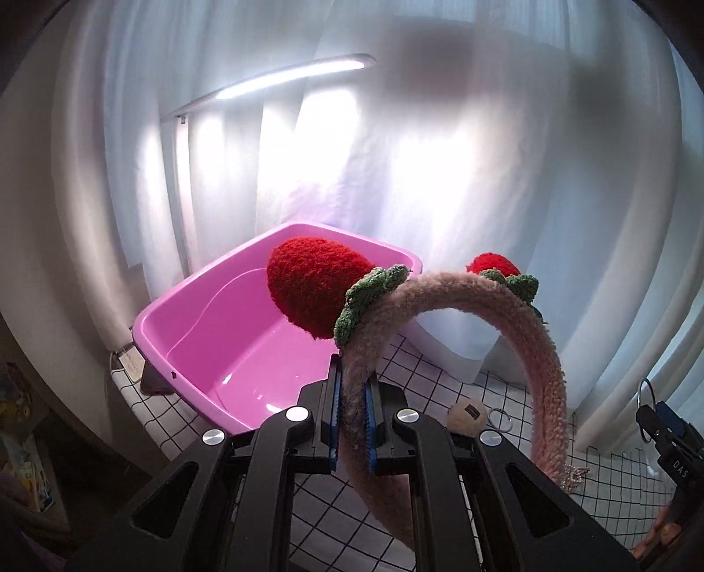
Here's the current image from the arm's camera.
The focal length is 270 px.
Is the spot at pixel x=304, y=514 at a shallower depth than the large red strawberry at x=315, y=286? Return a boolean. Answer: false
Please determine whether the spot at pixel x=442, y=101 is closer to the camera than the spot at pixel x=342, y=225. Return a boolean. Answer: true
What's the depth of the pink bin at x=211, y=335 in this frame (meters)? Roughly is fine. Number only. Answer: 0.36
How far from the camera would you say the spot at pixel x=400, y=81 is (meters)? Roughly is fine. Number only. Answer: 0.31
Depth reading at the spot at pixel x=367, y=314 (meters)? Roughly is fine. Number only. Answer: 0.11
